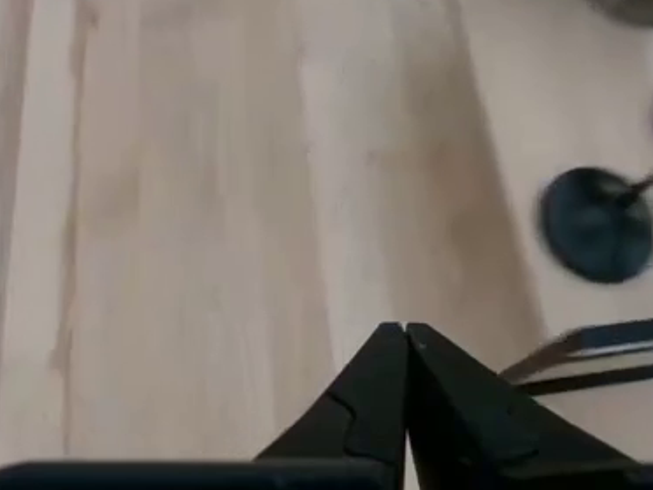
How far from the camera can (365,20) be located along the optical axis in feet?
1.78

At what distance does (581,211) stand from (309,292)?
0.703 feet

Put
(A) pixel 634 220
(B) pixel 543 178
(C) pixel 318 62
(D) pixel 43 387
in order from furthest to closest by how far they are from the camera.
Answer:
(C) pixel 318 62 > (D) pixel 43 387 > (B) pixel 543 178 > (A) pixel 634 220

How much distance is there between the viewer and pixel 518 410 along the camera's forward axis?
0.223 ft

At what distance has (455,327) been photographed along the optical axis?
43.8cm

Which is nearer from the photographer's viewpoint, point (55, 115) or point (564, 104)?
point (564, 104)

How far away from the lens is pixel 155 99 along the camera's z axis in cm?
49.6

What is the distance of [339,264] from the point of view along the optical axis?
45.2 centimetres

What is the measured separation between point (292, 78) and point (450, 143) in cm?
15.4

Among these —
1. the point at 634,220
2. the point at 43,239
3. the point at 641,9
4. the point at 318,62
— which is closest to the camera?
the point at 634,220

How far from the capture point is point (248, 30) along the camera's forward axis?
52.9cm

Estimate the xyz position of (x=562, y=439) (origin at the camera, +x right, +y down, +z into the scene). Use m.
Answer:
(0.026, 0.021, 0.061)

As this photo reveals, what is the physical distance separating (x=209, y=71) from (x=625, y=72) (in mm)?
338

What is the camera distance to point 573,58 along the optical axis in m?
0.35

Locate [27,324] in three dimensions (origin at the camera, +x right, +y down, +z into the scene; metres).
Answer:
(-0.219, 0.058, 0.419)

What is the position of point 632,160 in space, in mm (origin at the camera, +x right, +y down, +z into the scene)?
(183, -50, 330)

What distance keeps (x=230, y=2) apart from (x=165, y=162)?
0.18 meters

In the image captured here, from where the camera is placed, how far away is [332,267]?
1.476ft

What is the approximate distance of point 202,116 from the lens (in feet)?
1.62

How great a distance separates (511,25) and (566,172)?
114 mm

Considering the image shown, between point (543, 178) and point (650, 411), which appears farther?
point (650, 411)

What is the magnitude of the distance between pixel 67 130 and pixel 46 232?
9.2 centimetres

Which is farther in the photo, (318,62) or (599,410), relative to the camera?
(318,62)
